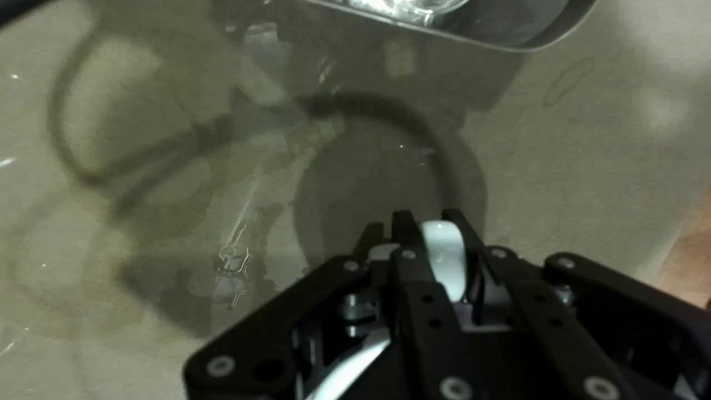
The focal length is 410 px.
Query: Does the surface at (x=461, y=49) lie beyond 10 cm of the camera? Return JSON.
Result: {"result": true}
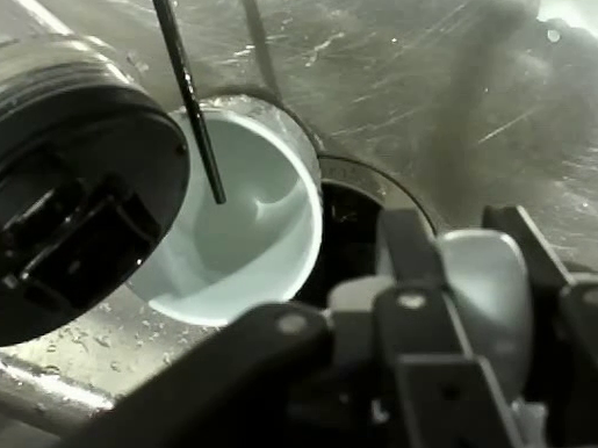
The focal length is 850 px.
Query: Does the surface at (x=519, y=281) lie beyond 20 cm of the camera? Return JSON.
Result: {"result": false}
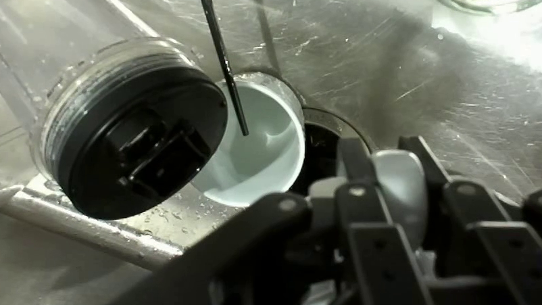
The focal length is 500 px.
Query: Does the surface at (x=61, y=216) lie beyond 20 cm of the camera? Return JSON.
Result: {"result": true}
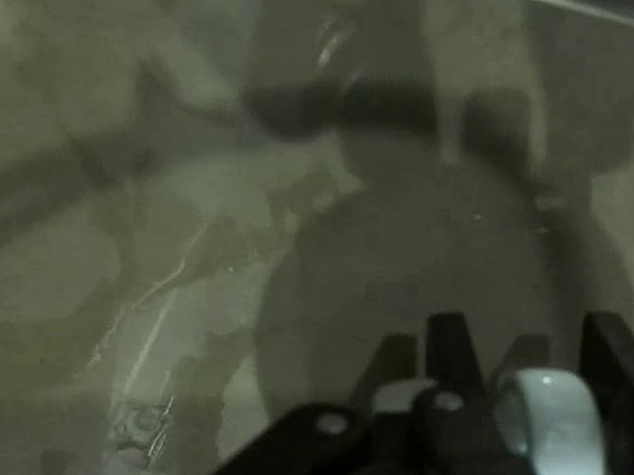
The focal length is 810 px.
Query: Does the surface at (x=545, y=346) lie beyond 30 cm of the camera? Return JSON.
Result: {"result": false}
